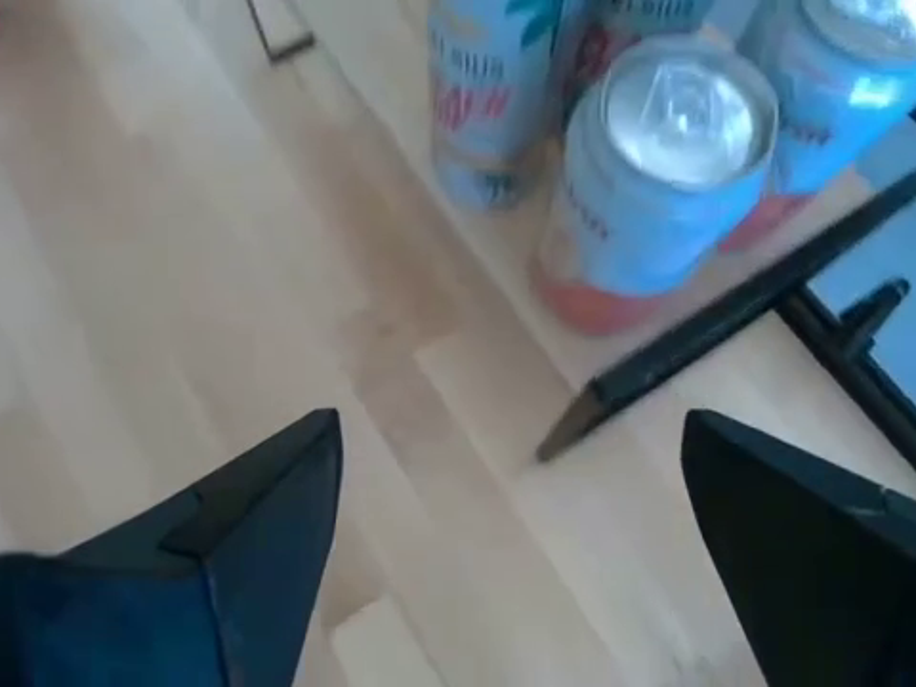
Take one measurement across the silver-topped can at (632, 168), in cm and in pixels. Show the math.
Real size ≈ 6.4 cm
Endpoints: (575, 114), (714, 245)
Size in the image = √((714 − 575)² + (245 − 114)²) = 191 px
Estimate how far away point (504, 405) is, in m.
0.427
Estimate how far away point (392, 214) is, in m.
0.474
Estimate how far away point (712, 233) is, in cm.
20.2
